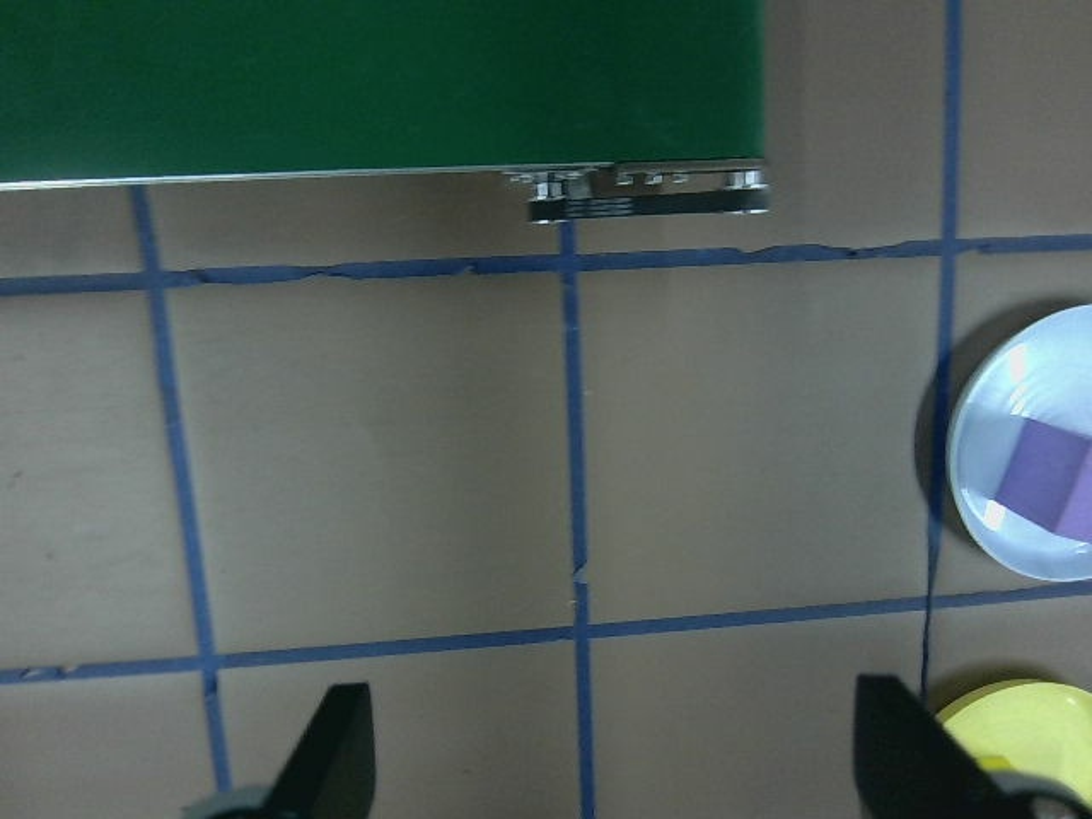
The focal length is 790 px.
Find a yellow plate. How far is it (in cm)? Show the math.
Location: (1026, 726)
Opposite edges: (1012, 768), (1041, 682)
Apparent span = √((1041 − 1012)² + (768 − 682)²) = 91 px
True span ≈ 6.8 cm
Depth = focal length × true span / apparent span = 790 × 6.8 / 91 = 59.0 cm
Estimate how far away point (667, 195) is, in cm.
42.2
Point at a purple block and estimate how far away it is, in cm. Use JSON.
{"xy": [1048, 464], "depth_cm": 50.2}
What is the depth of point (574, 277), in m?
0.479
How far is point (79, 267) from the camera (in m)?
0.449
